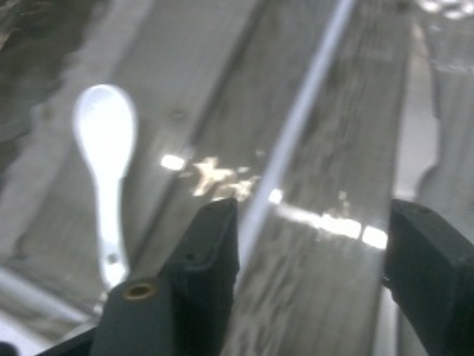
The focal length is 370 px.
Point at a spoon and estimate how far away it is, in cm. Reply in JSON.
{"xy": [105, 113], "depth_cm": 24.0}
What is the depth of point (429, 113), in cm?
20.6
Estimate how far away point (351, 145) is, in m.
0.212
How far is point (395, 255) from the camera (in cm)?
9.3
